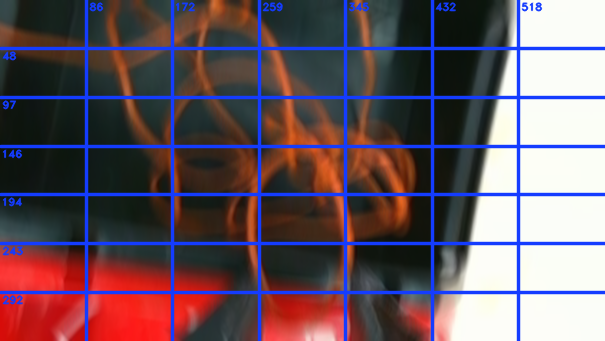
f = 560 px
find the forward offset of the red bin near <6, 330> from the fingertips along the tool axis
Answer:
0.013 m
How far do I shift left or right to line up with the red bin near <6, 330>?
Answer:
left: 0.104 m
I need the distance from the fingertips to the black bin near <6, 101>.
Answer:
0.094 m
